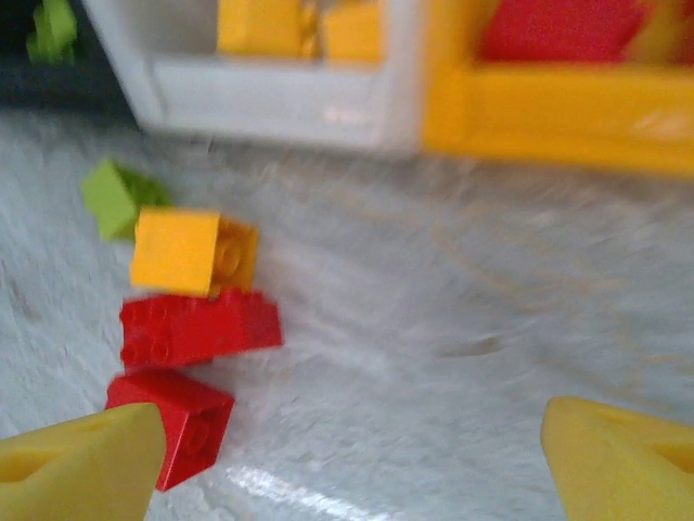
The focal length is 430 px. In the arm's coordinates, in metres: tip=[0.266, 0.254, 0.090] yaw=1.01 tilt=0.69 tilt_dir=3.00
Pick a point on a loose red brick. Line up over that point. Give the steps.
Loose red brick: at (179, 418)
Going straight down, the gripper lands at: (414, 385)
Gap right in the picture: about -0.082 m
Gap up in the picture: about -0.010 m
Picture right, in the arm's axes = (cos(yaw), sin(yaw)) = (cos(1.01), sin(1.01)) = (0.532, 0.847)
Picture up, in the arm's axes = (-sin(yaw), cos(yaw)) = (-0.847, 0.532)
Move = gap right * picture right + gap up * picture up = -0.082 * (0.532, 0.847) + (-0.010) * (-0.847, 0.532) = (-0.035, -0.075) m
New position = tip + move = (0.266, 0.254) + (-0.035, -0.075) = (0.231, 0.179) m
Length of the move = sqrt((-0.035)^2 + (-0.075)^2) = 0.083 m
Lined up to begin with (within 0.02 m)? 0.083 >= 0.02, so no
